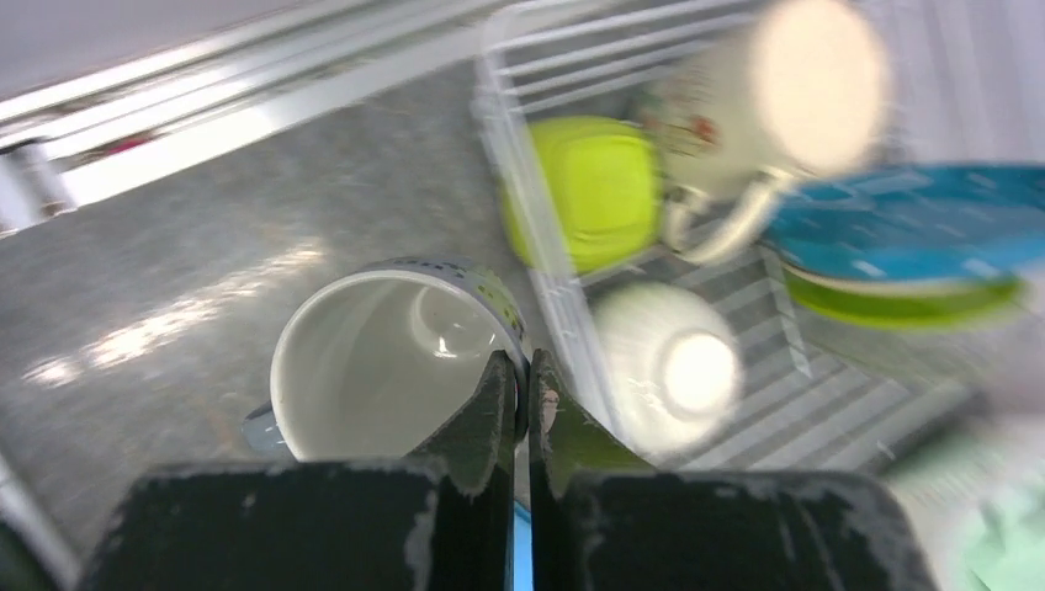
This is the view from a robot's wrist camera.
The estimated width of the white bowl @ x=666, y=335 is 81 millimeters.
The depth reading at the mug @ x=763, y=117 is 271 millimeters.
